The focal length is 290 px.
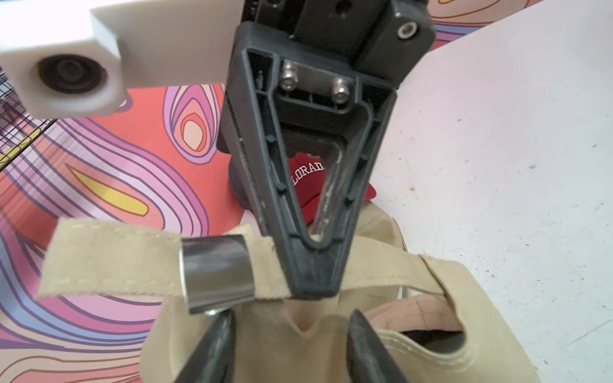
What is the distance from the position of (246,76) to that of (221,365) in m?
0.08

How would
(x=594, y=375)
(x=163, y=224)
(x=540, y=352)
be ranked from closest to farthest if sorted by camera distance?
(x=594, y=375) → (x=540, y=352) → (x=163, y=224)

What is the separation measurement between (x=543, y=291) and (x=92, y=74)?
37.0 cm

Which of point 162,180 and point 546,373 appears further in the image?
point 162,180

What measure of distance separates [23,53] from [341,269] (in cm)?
11.2

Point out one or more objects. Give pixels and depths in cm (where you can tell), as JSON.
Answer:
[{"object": "silver metal buckle", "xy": [218, 272], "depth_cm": 7.9}, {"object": "beige baseball cap", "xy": [319, 369]}]

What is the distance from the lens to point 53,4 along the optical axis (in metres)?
0.08

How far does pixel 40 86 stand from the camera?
3.39 inches

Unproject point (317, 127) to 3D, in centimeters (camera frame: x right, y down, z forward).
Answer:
(0.4, -2.5, 11.7)

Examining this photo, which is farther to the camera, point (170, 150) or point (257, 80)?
point (170, 150)

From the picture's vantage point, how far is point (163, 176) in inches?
22.65

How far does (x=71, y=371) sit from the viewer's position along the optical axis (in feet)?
1.39

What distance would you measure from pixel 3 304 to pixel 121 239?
19.14 inches

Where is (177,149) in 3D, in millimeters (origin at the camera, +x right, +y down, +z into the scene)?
(-281, -87, 607)

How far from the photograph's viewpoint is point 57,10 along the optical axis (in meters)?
0.08

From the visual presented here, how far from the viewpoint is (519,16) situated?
19.44 inches

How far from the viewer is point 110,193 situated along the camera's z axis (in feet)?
1.63

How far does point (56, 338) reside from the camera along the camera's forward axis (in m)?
0.42
